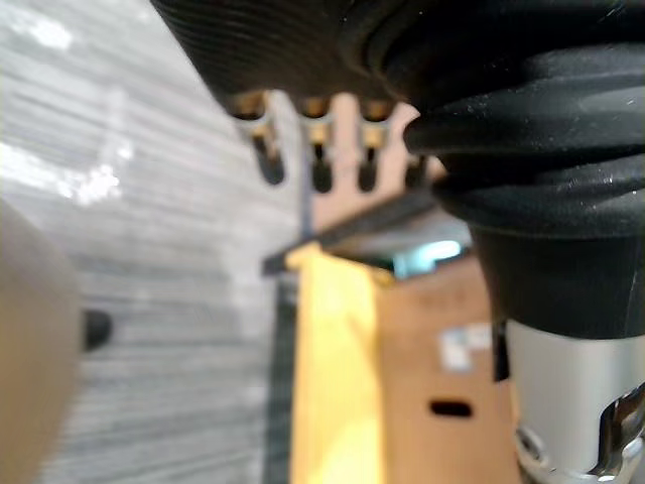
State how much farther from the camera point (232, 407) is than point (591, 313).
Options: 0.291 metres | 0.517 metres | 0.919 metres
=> 0.517 metres
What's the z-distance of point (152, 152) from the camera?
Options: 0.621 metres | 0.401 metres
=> 0.621 metres
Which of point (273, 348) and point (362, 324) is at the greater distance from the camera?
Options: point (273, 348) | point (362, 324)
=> point (273, 348)
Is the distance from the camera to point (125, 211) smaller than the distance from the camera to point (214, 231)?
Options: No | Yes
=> Yes
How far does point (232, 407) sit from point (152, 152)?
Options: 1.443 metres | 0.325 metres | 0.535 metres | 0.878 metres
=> 0.535 metres
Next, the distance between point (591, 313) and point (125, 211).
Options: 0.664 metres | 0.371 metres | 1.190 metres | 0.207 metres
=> 0.664 metres
